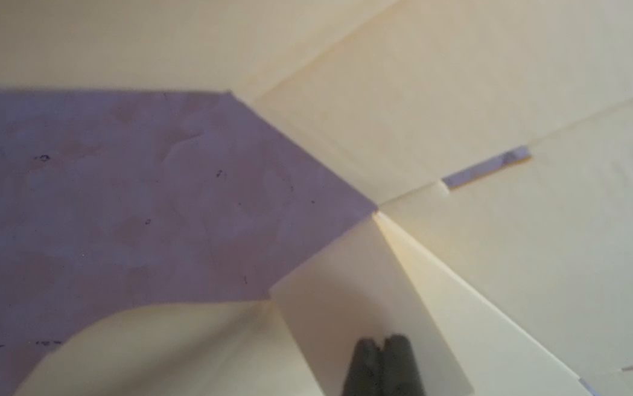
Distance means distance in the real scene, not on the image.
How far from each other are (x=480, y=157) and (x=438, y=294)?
0.186 ft

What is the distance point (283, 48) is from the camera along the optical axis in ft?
0.206

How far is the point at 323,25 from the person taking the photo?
5.8 cm

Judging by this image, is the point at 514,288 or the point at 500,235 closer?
the point at 500,235

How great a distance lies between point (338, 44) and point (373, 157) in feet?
0.096

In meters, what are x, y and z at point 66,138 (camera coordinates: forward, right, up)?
(0.214, -0.117, 0.029)

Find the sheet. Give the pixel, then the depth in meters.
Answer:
(609,210), 0.082 meters

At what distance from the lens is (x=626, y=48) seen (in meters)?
0.051

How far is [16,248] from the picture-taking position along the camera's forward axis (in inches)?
7.90

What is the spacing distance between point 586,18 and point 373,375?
70 millimetres

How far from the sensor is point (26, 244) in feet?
0.664

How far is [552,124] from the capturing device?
0.066 metres

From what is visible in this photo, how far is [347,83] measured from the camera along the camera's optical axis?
68 mm

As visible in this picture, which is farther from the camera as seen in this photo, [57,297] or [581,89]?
[57,297]

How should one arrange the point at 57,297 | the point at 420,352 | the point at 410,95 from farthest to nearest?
the point at 57,297
the point at 420,352
the point at 410,95

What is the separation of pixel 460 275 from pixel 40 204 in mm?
186

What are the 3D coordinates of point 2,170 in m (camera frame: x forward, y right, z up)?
(0.203, -0.134, 0.014)

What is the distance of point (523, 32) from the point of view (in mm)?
54
